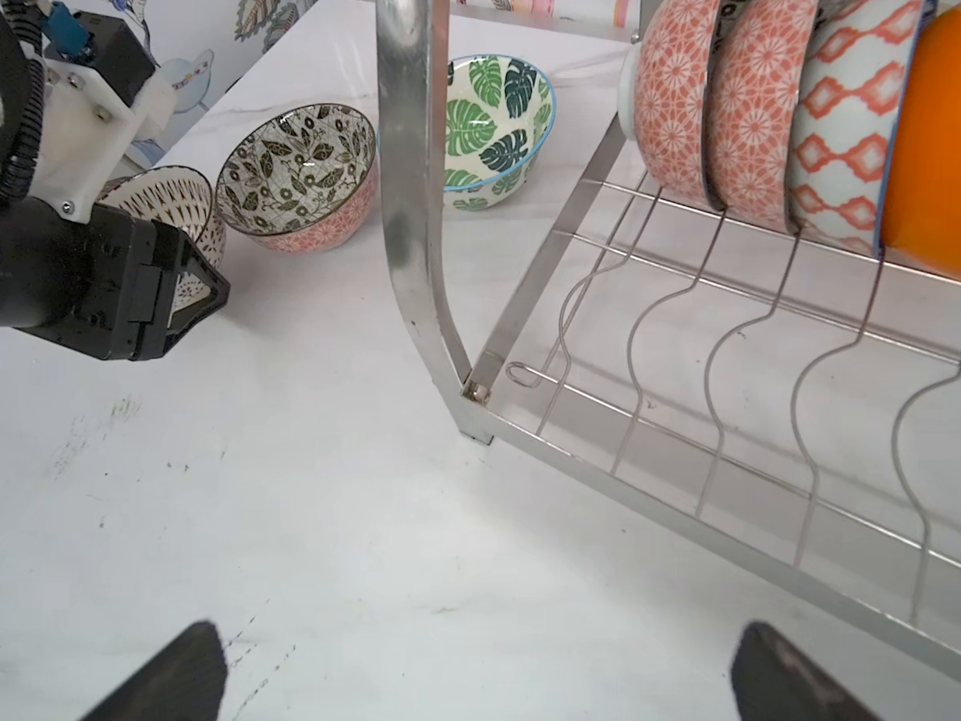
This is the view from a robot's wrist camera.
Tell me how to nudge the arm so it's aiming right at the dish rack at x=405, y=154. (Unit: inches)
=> 0.9 inches left; 2.7 inches up
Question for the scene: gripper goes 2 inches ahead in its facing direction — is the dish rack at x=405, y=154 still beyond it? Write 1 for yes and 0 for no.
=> 1
